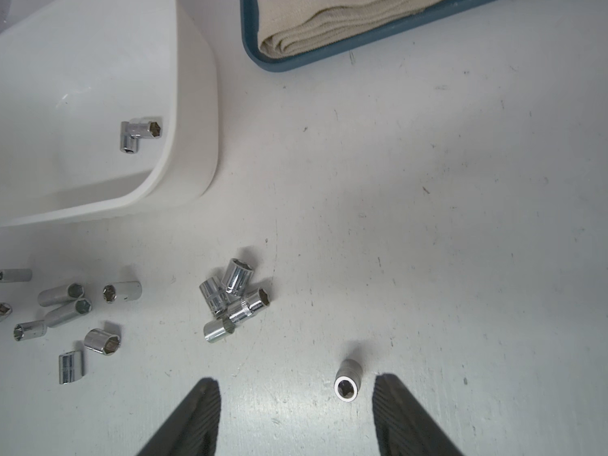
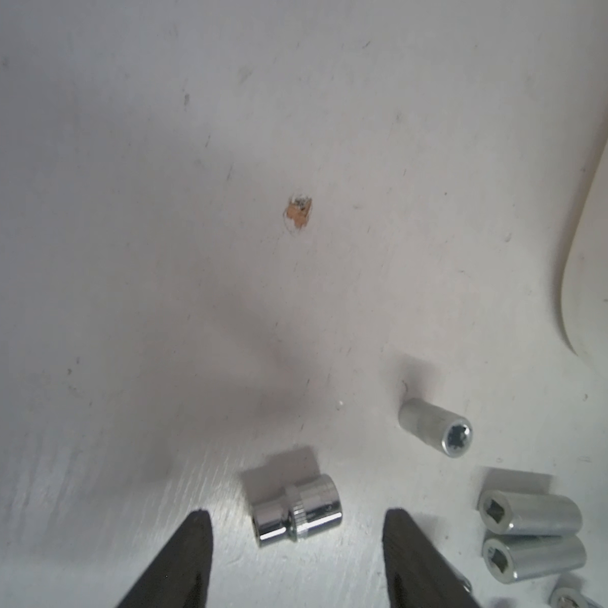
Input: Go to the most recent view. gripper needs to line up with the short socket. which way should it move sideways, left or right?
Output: right
